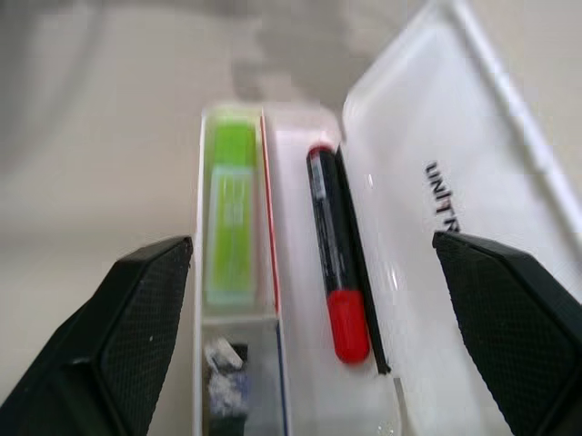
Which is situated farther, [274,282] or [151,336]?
[274,282]

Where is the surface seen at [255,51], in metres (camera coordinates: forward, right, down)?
(0.284, -0.024, -0.132)

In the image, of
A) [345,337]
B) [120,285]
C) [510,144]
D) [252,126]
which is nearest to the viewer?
[120,285]

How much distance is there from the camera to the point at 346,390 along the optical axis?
0.16m

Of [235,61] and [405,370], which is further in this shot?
[235,61]

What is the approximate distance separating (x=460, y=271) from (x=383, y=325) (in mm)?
93

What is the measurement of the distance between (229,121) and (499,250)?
0.653 ft

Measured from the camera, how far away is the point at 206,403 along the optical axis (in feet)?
0.51

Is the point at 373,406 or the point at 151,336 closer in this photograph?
the point at 151,336

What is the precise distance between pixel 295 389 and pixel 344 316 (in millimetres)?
40

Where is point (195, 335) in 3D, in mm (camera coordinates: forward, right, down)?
(172, -43, 57)

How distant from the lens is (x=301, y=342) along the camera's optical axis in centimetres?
17.3

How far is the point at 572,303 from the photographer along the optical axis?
0.06 meters

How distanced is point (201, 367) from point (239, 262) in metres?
0.06

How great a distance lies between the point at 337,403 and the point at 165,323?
112 millimetres

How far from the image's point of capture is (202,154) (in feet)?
0.73

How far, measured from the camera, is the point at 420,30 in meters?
0.18

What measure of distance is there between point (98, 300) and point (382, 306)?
5.57 inches

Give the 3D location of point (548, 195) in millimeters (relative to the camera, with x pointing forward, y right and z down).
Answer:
(115, 86, -7)

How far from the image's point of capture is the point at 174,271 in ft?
0.29

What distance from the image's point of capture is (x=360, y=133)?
0.709ft

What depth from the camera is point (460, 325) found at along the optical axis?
0.09 m

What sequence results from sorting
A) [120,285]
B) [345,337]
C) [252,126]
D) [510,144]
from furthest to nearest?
[252,126] → [345,337] → [510,144] → [120,285]
